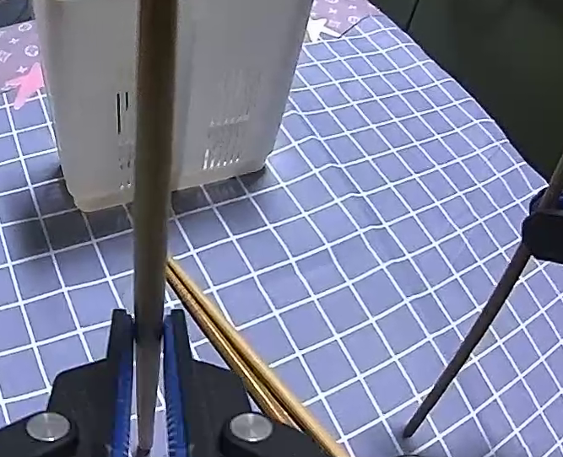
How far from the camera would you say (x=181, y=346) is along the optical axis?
105 millimetres

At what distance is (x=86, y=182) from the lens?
0.922ft

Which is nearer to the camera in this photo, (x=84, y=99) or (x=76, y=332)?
(x=84, y=99)

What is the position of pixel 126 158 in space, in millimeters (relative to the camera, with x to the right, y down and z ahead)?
(-86, -39, 279)

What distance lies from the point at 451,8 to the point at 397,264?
26.13 inches

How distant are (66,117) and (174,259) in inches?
4.22

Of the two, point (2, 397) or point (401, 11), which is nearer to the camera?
point (2, 397)

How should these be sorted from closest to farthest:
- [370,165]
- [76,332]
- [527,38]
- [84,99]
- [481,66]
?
[84,99] < [76,332] < [370,165] < [527,38] < [481,66]

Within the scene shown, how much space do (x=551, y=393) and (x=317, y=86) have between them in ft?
0.98

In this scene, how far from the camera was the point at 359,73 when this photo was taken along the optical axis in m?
0.45

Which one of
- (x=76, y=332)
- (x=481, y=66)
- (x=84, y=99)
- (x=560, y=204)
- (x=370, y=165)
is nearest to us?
(x=560, y=204)

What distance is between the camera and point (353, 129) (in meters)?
0.40

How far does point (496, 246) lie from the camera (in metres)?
0.36

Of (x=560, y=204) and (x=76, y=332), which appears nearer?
(x=560, y=204)

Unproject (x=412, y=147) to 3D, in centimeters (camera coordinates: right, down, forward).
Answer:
(10.7, -6.2, 40.5)

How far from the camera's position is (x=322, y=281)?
0.32 metres

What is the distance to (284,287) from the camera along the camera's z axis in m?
0.31

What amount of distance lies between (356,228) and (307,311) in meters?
0.07

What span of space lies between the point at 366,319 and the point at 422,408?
6.9 centimetres

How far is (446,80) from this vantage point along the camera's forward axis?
0.47 m

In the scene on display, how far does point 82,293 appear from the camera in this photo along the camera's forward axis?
274 mm

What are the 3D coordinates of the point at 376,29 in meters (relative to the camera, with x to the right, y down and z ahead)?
(0.104, -0.196, 0.497)

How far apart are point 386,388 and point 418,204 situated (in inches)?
5.55
